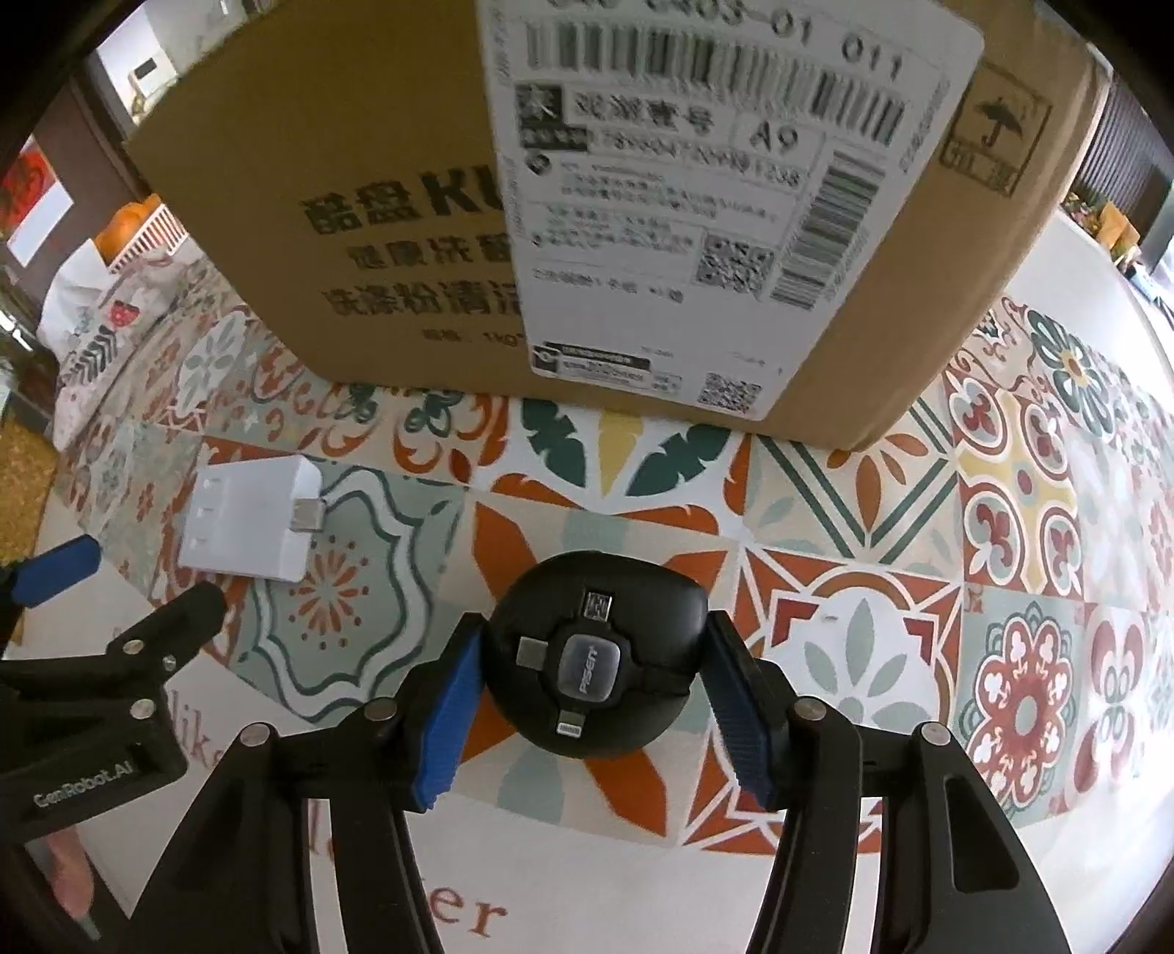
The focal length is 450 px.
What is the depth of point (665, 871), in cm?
10.3
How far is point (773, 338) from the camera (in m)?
0.100
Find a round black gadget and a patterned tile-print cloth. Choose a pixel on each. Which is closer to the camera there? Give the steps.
Round black gadget: pixel (593, 643), depth ≈ 9.9 cm
Patterned tile-print cloth: pixel (976, 571), depth ≈ 12.3 cm
Compare the depths: 9.9 < 12.3
Answer: round black gadget
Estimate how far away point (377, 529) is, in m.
0.151
